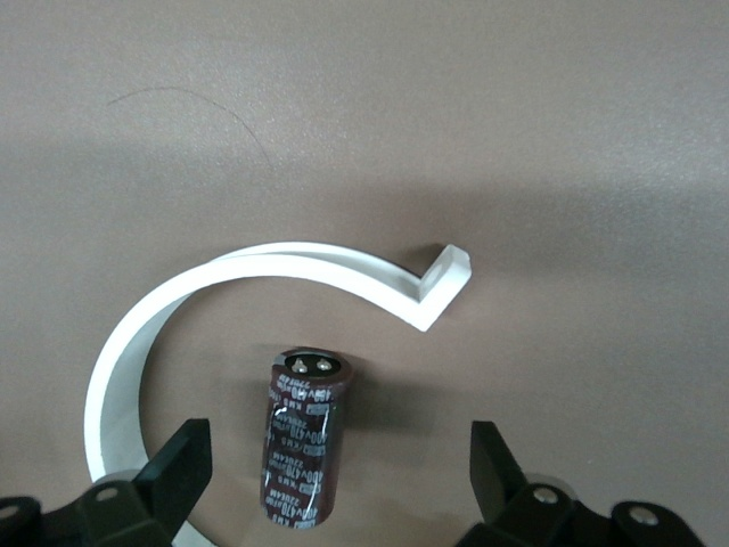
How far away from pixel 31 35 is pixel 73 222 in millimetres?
67

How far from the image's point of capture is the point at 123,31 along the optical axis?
0.510 feet

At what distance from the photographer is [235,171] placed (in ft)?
0.536

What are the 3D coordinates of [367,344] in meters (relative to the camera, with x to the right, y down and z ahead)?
(0.000, 0.026, 0.174)

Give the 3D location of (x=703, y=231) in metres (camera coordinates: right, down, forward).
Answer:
(0.117, -0.016, 0.153)

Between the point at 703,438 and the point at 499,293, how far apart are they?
9.9 centimetres

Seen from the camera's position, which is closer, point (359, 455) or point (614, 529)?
point (614, 529)

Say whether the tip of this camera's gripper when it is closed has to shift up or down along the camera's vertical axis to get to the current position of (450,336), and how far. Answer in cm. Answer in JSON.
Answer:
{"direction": "up", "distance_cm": 4.0}

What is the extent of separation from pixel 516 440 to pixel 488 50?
0.479 ft

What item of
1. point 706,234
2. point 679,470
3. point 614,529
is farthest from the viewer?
point 679,470

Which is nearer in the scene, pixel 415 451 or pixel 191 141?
pixel 191 141

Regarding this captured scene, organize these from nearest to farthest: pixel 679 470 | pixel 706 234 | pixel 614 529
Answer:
pixel 614 529, pixel 706 234, pixel 679 470

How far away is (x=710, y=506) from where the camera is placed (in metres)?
0.176

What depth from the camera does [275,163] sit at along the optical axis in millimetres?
161

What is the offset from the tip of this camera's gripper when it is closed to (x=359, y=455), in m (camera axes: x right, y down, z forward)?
(0.007, 0.012, 0.021)

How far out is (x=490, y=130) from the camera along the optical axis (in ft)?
0.499

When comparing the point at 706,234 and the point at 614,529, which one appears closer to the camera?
the point at 614,529

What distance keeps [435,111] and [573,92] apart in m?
0.046

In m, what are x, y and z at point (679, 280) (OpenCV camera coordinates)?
(0.112, 0.001, 0.157)

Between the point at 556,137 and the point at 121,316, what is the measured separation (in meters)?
0.181

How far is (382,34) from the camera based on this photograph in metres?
0.148

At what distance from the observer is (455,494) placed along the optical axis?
0.185 meters

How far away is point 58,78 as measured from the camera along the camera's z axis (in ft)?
0.529

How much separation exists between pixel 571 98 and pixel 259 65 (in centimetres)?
10.8

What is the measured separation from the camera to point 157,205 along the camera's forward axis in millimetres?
169

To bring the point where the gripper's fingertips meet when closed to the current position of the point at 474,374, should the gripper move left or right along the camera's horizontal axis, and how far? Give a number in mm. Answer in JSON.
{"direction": "right", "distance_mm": 52}

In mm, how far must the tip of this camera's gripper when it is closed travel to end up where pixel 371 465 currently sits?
30
